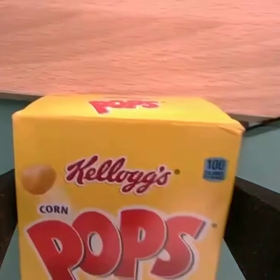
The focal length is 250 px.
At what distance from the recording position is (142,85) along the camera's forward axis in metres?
0.12

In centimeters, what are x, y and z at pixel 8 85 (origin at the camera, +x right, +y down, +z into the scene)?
(-6.5, -2.7, 11.8)

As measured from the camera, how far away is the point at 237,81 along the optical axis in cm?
12.7

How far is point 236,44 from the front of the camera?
0.418ft

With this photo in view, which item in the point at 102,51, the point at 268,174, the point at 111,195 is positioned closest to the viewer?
the point at 111,195

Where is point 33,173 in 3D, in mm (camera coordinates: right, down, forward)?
(-35, 11, 80)

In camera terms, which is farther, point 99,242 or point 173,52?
point 173,52

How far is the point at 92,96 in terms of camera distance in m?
0.11

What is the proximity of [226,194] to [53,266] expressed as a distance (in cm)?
6.5

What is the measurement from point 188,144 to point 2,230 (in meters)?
0.07

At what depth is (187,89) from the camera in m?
0.12

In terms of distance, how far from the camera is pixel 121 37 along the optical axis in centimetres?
12.3

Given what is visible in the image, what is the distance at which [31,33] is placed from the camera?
12.0cm

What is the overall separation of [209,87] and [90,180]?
7.5 centimetres

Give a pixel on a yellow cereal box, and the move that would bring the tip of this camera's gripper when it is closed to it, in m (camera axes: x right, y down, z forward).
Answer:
[125,194], offset (0.003, -0.001, -0.025)

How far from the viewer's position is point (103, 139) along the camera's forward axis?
79mm

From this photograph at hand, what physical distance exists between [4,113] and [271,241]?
0.510 ft

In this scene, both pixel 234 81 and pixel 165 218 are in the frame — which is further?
pixel 234 81
